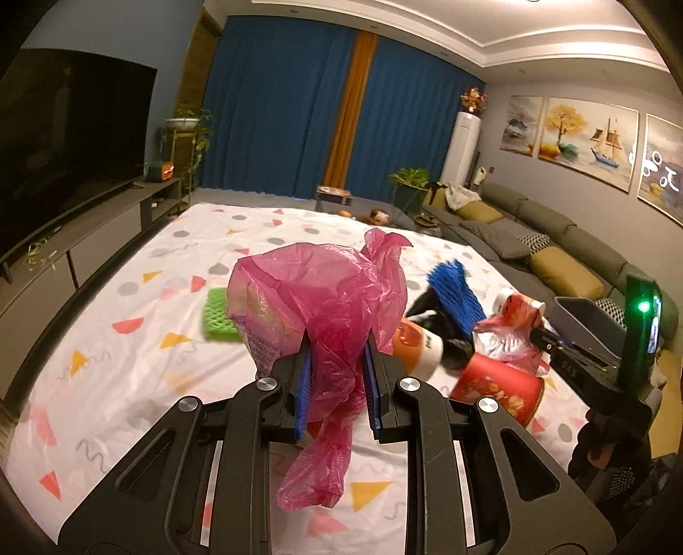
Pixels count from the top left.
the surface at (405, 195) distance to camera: 140 cm
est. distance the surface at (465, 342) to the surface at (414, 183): 139 cm
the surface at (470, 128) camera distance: 269 cm
